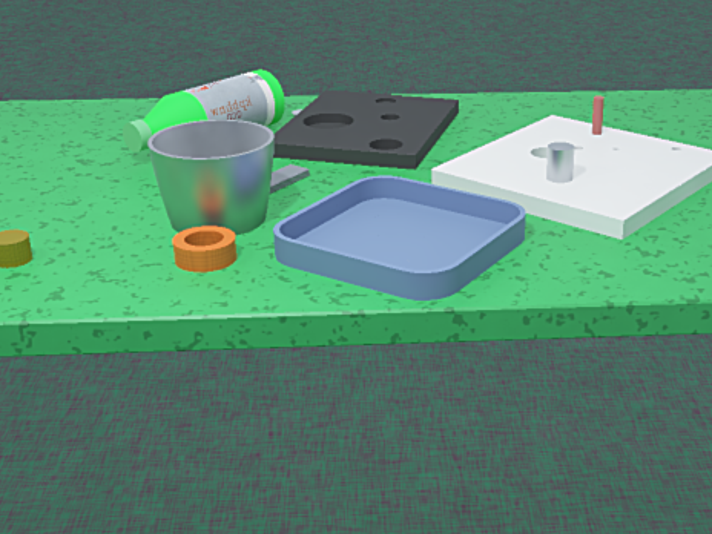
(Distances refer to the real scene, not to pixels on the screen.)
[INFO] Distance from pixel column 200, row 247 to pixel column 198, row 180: 0.065 meters
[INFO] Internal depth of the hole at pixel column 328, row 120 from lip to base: 0.011 meters
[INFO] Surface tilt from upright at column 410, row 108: 90°
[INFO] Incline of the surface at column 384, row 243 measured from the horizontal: 0°
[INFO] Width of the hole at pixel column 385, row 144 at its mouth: 0.035 meters
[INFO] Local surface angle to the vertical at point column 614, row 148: 90°
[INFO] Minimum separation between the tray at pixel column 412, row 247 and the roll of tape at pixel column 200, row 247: 0.031 meters
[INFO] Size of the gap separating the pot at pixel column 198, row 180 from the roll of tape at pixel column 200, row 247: 0.014 meters
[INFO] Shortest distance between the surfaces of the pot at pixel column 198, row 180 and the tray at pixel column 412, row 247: 0.038 meters
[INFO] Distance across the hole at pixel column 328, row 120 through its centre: 0.055 meters
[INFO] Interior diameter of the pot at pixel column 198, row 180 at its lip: 0.100 meters
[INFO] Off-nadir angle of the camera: 65°
